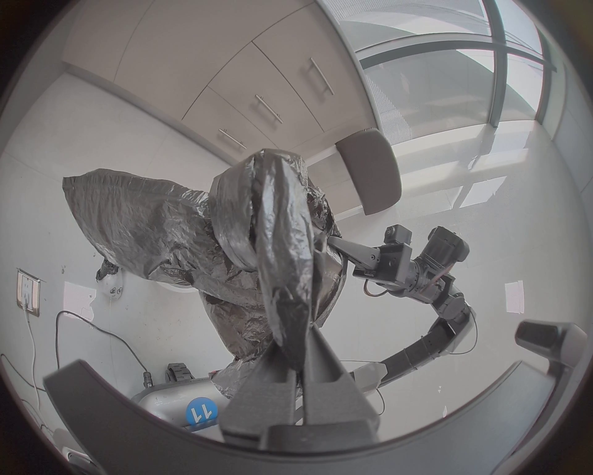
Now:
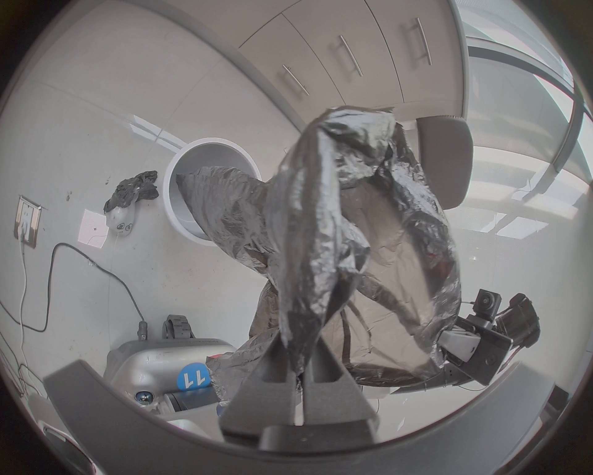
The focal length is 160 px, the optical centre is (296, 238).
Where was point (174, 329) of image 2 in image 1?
[175, 375]
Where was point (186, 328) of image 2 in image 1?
[186, 372]
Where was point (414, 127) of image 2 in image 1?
[336, 151]
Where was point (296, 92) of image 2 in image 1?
[237, 148]
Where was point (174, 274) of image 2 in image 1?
[165, 326]
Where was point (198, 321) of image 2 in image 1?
[195, 366]
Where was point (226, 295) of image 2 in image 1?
[216, 338]
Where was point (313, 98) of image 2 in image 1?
[251, 149]
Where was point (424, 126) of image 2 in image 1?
[343, 147]
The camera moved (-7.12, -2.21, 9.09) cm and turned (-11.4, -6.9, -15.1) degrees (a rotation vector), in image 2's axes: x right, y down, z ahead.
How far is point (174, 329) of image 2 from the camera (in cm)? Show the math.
In image 1: (175, 375)
Lens distortion: too large to triangulate
Depth by eye ~ 36.4 cm
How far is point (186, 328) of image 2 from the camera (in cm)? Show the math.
In image 1: (186, 372)
Lens distortion: too large to triangulate
Depth by eye ~ 39.5 cm
